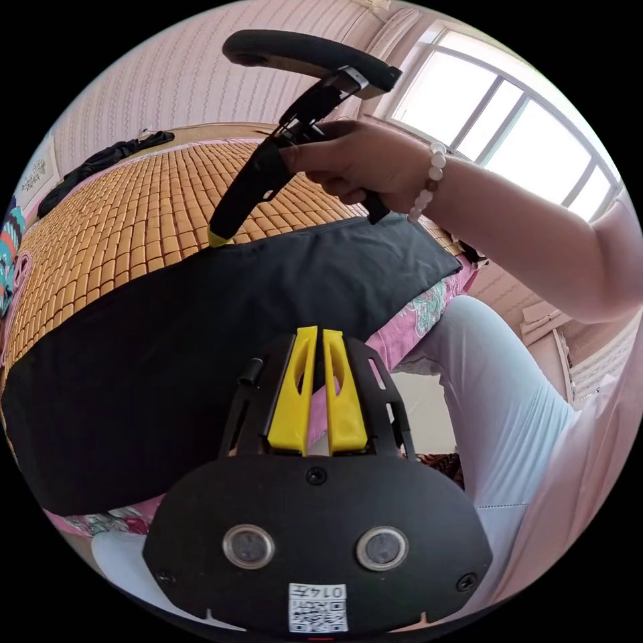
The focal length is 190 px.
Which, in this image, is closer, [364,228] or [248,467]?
[248,467]

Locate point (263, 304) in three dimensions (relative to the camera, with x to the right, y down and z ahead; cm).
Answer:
(-5.9, -2.4, 18.0)

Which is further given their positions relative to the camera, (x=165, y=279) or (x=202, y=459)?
(x=165, y=279)

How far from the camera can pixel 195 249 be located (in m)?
0.188

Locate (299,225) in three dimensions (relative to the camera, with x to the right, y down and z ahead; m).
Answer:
(-0.039, -0.164, 0.273)

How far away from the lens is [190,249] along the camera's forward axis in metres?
0.185

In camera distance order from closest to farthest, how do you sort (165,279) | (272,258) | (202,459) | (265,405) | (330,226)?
1. (265,405)
2. (202,459)
3. (165,279)
4. (272,258)
5. (330,226)

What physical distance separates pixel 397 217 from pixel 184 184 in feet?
1.673

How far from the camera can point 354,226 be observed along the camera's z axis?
1.022 feet

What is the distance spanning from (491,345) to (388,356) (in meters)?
0.187

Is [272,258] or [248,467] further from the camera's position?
[272,258]

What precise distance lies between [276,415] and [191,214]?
32.2cm

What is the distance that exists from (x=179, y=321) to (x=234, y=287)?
0.066m

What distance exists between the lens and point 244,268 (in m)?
0.192

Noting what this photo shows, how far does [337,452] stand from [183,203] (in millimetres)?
403

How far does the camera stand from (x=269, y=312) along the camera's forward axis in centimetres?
17.8

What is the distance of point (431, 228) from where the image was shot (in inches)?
20.24

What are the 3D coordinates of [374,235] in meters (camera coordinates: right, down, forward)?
(0.095, -0.173, 0.319)

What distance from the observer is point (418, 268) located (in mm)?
318

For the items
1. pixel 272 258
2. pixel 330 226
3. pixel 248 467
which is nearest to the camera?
pixel 248 467

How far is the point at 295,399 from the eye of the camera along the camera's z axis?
7.5cm

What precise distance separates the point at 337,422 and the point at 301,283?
16.8 centimetres

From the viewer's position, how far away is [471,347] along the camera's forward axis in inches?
10.22
